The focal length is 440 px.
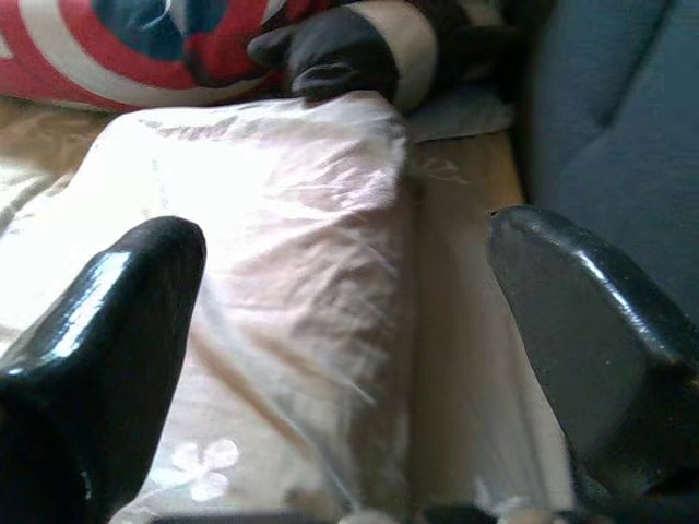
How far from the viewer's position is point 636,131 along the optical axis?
0.289 meters

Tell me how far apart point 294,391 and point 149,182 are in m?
0.280

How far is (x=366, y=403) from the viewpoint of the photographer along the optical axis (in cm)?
27.2

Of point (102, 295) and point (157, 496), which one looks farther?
point (157, 496)

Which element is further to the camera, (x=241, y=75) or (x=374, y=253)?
(x=241, y=75)

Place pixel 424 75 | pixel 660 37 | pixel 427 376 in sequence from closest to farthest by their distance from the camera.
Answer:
pixel 660 37 < pixel 427 376 < pixel 424 75

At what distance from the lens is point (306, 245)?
1.119ft

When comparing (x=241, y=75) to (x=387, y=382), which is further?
(x=241, y=75)

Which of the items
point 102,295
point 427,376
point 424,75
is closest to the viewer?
point 102,295

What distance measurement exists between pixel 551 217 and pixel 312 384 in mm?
208

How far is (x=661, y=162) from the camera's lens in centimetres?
25.6

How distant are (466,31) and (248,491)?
564 mm

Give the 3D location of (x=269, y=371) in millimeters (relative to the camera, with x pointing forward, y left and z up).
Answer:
(269, 49, -70)

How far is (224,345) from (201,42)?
45.0cm

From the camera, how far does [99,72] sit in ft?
1.957

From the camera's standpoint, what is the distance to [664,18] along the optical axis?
276 millimetres

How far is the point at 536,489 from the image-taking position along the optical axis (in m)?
0.339

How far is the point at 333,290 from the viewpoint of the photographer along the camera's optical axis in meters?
0.313

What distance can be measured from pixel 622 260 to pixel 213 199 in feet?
1.217

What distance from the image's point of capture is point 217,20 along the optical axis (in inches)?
21.79

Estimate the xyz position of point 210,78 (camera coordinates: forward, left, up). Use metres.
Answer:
(0.598, 0.189, 0.243)

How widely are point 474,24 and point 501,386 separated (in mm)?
454

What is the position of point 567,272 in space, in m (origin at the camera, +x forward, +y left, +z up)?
(0.073, -0.036, -0.003)
